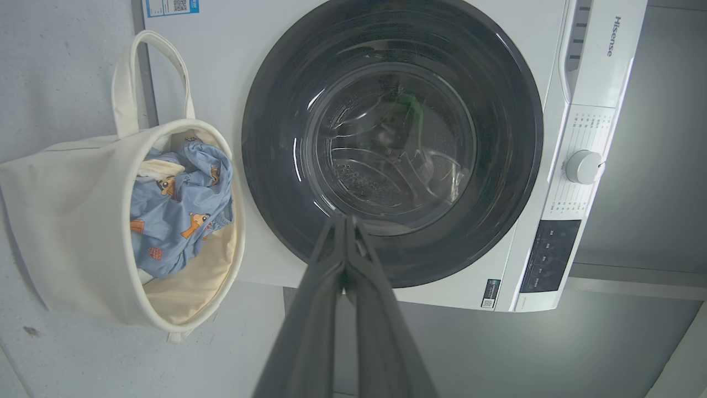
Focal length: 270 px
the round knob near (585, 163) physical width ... 6.3 centimeters
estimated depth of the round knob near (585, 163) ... 45.0 centimeters
